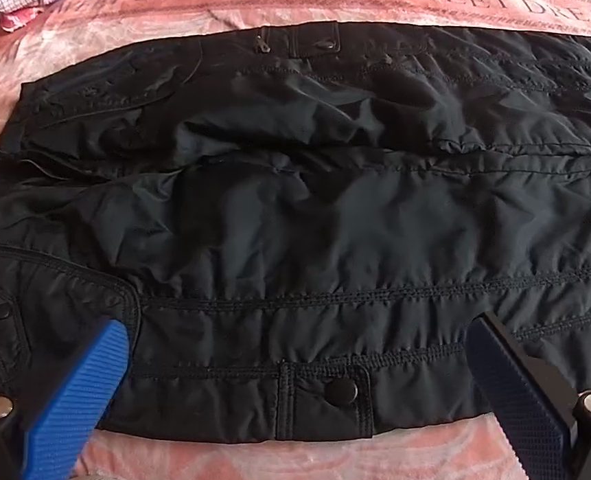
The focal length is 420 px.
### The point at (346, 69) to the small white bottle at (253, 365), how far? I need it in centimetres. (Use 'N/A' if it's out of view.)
N/A

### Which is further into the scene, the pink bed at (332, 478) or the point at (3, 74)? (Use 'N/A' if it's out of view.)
The point at (3, 74).

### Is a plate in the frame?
Nope.

